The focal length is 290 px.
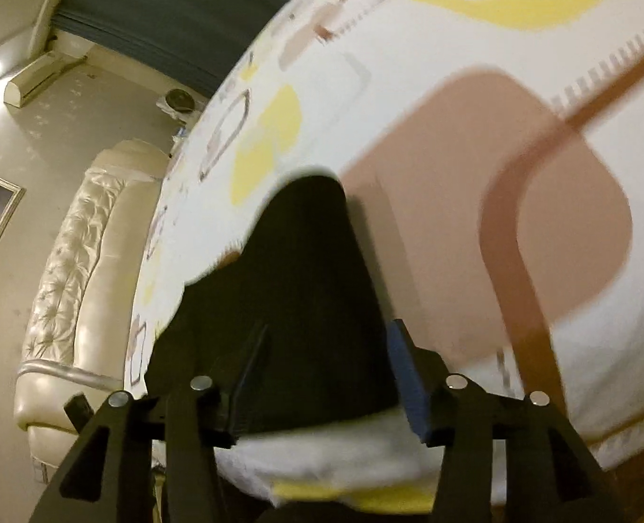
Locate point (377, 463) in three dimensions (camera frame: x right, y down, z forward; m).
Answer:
(0.030, 0.113, 0.132)

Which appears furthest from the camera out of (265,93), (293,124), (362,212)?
(265,93)

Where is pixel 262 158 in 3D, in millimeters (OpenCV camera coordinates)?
(-86, -145, 390)

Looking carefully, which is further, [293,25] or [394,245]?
[293,25]

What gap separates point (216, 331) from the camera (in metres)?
0.292

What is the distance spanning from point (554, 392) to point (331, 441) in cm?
13.3

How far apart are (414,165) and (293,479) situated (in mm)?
262

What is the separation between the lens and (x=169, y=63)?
2.172 meters

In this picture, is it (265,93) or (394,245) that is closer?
(394,245)

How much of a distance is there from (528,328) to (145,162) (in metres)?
2.090

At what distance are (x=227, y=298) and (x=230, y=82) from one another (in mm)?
1145

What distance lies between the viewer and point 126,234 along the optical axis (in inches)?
51.74

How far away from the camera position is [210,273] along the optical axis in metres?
0.355

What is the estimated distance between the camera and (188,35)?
196.1 centimetres

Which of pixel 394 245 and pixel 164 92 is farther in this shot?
pixel 164 92

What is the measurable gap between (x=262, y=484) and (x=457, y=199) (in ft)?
1.120

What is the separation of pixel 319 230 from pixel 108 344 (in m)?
1.287

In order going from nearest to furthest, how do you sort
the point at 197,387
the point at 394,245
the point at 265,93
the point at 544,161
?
the point at 197,387 → the point at 544,161 → the point at 394,245 → the point at 265,93

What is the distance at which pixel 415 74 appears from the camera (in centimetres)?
19.7

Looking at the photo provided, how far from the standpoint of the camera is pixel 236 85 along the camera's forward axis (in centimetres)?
88.0

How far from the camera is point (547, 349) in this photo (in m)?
0.090

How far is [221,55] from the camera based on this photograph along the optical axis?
2.234 metres

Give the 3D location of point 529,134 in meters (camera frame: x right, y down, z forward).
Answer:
(0.111, -0.068, 0.116)
